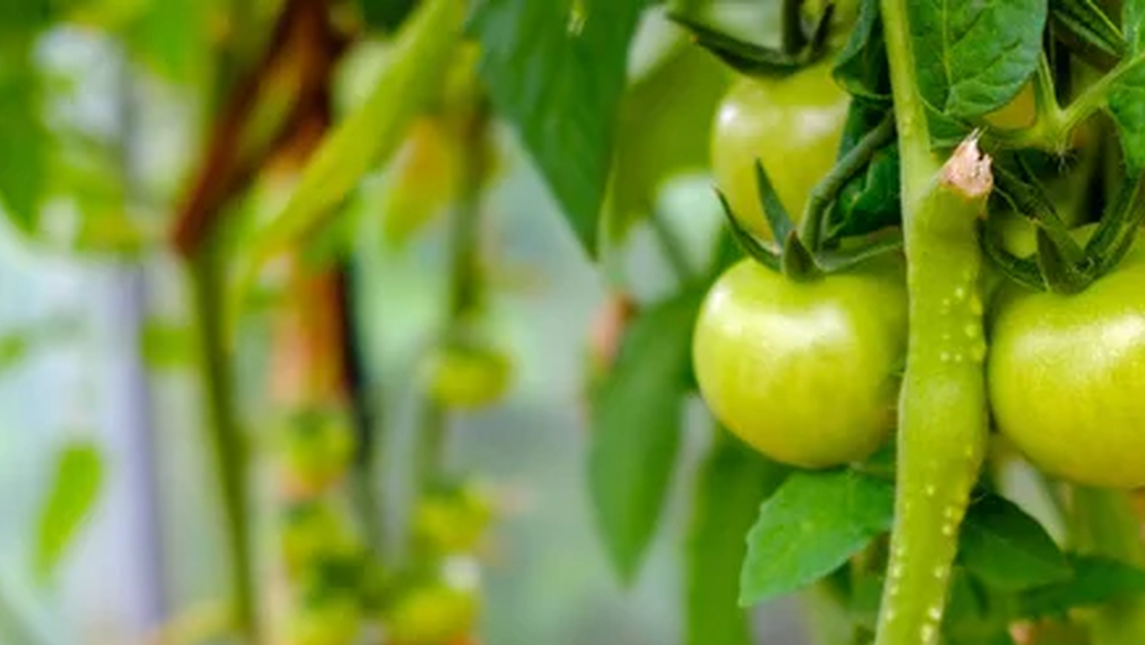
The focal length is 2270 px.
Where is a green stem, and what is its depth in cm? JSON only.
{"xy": [913, 559], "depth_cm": 48.6}
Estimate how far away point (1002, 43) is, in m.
0.463
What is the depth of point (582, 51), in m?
0.570
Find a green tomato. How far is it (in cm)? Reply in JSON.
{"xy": [1125, 368], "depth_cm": 46.4}
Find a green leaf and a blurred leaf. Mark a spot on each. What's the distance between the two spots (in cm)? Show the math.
Green leaf: at (640, 428), depth ~ 71.6 cm
Blurred leaf: at (716, 593), depth ~ 68.8 cm
Difference across the image ~ 5.6 cm
Depth difference = 71.6 - 68.8 = 2.8 cm
Distance = sqrt(difference across the image**2 + depth difference**2) = sqrt(5.6**2 + 2.8**2) = 6.3 cm
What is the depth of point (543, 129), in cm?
57.4
